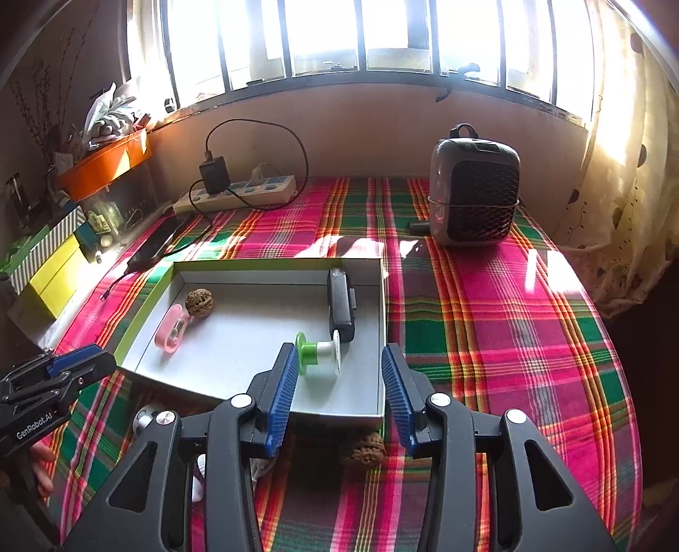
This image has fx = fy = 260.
Who is nearer to the camera, the surface at x=292, y=194 or the surface at x=465, y=404? The surface at x=465, y=404.
Who's farther from the camera here, the surface at x=407, y=387 or the surface at x=417, y=245? The surface at x=417, y=245.
Ranking the surface at x=457, y=269 and the surface at x=523, y=109 by distance from the camera, which comes out farther? The surface at x=523, y=109.
Compute the depth of the surface at x=411, y=124 in camera coordinates. Roughly is fine. Spell it out. Forty-one centimetres.
what's the real distance the surface at x=457, y=269 to the surface at x=417, y=245
Roughly is fine. Spell it out. Six centimetres.
